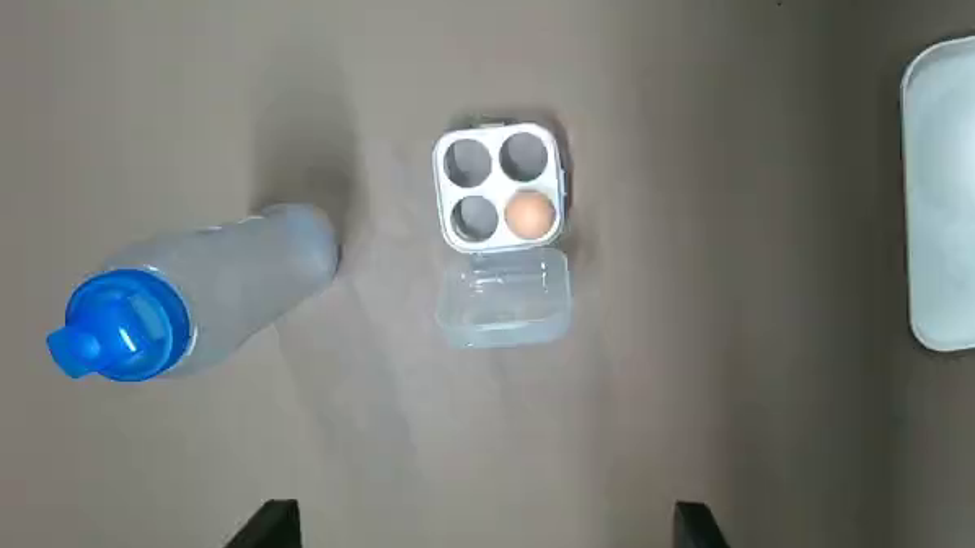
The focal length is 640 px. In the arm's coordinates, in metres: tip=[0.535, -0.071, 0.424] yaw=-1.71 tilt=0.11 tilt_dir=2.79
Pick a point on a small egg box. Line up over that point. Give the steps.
Small egg box: pixel (483, 165)
Spot straight below the gripper: (532, 260)
Error right in the image ≈ -0.041 m
Error up in the image ≈ 0.078 m
Image right, in the arm's axes = (cos(yaw), sin(yaw)) = (cos(-1.71), sin(-1.71)) = (-0.139, -0.990)
Image up, in the arm's axes = (-sin(yaw), cos(yaw)) = (0.990, -0.139)
Move = error right · image right + error up · image up = -0.041 · (-0.139, -0.990) + 0.078 · (0.990, -0.139) = (0.083, 0.030) m
Target = tip + move = (0.535, -0.071) + (0.083, 0.030) = (0.618, -0.041) m
Length of the move = √(0.083² + 0.030²) = 0.088 m
Already lined up (within 0.02 m)? 0.088 ≥ 0.02, so no
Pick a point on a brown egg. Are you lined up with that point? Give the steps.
Brown egg: pixel (530, 211)
Spot straight below the gripper: (532, 260)
Error right in the image ≈ -0.001 m
Error up in the image ≈ 0.042 m
Image right, in the arm's axes = (cos(yaw), sin(yaw)) = (cos(-1.71), sin(-1.71)) = (-0.139, -0.990)
Image up, in the arm's axes = (-sin(yaw), cos(yaw)) = (0.990, -0.139)
Move = error right · image right + error up · image up = -0.001 · (-0.139, -0.990) + 0.042 · (0.990, -0.139) = (0.042, -0.005) m
Target = tip + move = (0.535, -0.071) + (0.042, -0.005) = (0.577, -0.076) m
Length of the move = √(0.042² + (-0.005)²) = 0.042 m
Lined up (within 0.02 m)? 0.042 ≥ 0.02, so no
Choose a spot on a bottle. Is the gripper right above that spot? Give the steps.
Bottle: pixel (183, 297)
Spot straight below the gripper: (532, 260)
Error right in the image ≈ -0.195 m
Error up in the image ≈ 0.009 m, ignoring height (the point only appears below the landing spot because of the viewpoint)
Image right, in the arm's axes = (cos(yaw), sin(yaw)) = (cos(-1.71), sin(-1.71)) = (-0.139, -0.990)
Image up, in the arm's axes = (-sin(yaw), cos(yaw)) = (0.990, -0.139)
Move = error right · image right + error up · image up = -0.195 · (-0.139, -0.990) + 0.009 · (0.990, -0.139) = (0.036, 0.192) m
Target = tip + move = (0.535, -0.071) + (0.036, 0.192) = (0.571, 0.121) m
Length of the move = √(0.036² + 0.192²) = 0.195 m
Lined up (within 0.02 m)? 0.195 ≥ 0.02, so no
